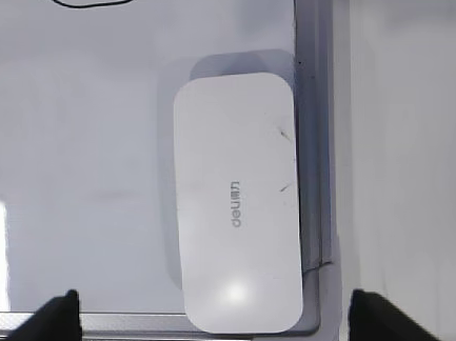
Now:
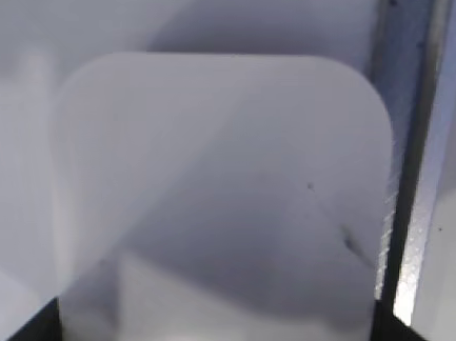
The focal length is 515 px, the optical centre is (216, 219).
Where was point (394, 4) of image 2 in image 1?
[300, 63]
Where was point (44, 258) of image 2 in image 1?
[163, 182]
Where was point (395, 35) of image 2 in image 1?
[302, 74]
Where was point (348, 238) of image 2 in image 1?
[281, 131]
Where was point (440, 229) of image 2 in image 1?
[343, 163]
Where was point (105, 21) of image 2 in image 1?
[194, 78]
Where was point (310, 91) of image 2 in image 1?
[264, 82]
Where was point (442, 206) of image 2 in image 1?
[341, 151]
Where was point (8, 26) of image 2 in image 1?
[158, 84]
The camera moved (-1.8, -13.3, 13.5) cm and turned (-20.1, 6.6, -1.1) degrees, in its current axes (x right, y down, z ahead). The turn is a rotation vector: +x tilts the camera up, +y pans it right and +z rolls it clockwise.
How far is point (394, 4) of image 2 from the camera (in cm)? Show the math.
Match in image 1: (300, 63)
Lens distortion: small
Corrected for the turn = (300, 63) rotated by (20.1, -6.6, 1.1) degrees = (255, -163)
Shift in y = -163 − 4 = -167 px
Pixels from centre = -163 − 219 = -382 px
Depth = (focal length × move down − pixels from centre × move ahead) / shift = (515 × (-13.3) − (-382) × 13.5) / (-167) = (-6849.5 − (-5157)) / (-167) = -1692.5 / (-167) = 10.1 cm
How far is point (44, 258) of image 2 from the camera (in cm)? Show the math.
Match in image 1: (163, 182)
Lens distortion: small
Corrected for the turn = (163, 182) rotated by (20.1, -6.6, 1.1) degrees = (96, -17)
Shift in y = -17 − 258 = -275 px
Pixels from centre = -17 − 219 = -236 px
Depth = (focal length × move down − pixels from centre × move ahead) / shift = (515 × (-13.3) − (-236) × 13.5) / (-275) = (-6849.5 − (-3186)) / (-275) = -3663.5 / (-275) = 13.3 cm
